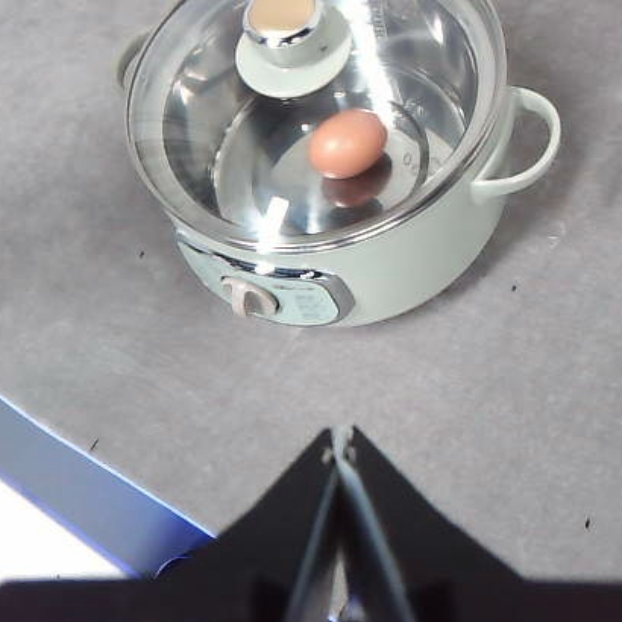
Prompt: How wide is the egg at 348,141, for grasping purposes?
Response: Approx. 0.057 m

